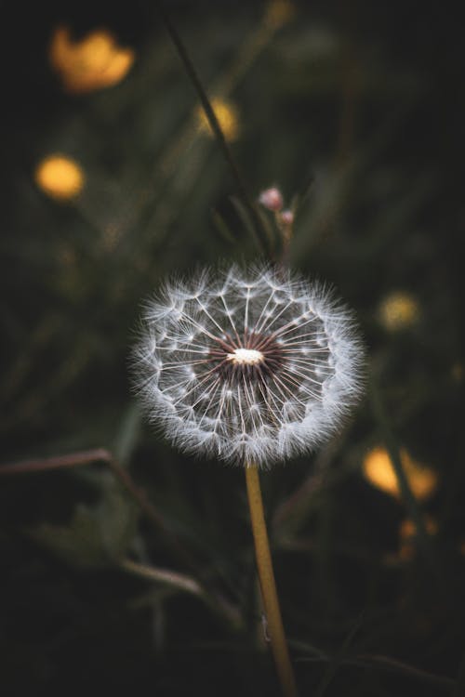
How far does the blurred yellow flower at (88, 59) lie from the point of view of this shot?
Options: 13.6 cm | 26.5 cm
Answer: 26.5 cm
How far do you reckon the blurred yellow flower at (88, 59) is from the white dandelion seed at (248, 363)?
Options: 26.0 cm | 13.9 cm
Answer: 13.9 cm
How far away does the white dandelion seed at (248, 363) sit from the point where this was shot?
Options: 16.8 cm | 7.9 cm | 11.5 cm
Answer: 16.8 cm
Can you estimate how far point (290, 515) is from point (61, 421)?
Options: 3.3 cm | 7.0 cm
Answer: 7.0 cm
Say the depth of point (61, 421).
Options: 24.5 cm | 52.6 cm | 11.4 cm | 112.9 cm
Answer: 24.5 cm
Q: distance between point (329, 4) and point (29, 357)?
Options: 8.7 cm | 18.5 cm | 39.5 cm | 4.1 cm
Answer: 18.5 cm
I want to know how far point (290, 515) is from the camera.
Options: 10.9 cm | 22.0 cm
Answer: 22.0 cm
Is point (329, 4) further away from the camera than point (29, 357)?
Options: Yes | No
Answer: Yes
